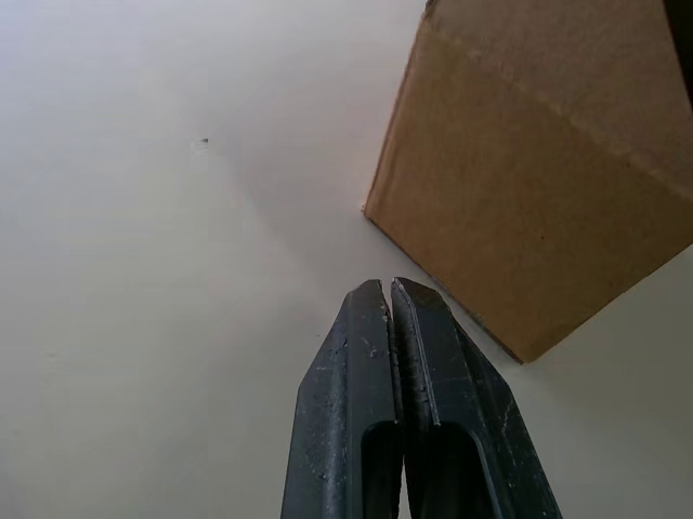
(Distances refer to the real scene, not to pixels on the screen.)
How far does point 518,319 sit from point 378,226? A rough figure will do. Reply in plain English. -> The segment joining point 378,226 and point 518,319 has a length of 2 inches.
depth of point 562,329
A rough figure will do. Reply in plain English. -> The photo places point 562,329 at a depth of 4 inches.
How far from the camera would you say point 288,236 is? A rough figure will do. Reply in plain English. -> From where the picture was taken, point 288,236 is about 5 inches away.
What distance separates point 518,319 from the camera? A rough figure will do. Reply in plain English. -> Along the camera's viewing axis, point 518,319 is 4 inches out.
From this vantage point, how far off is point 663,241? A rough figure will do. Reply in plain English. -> In this image, the depth of point 663,241 is roughly 3 inches.
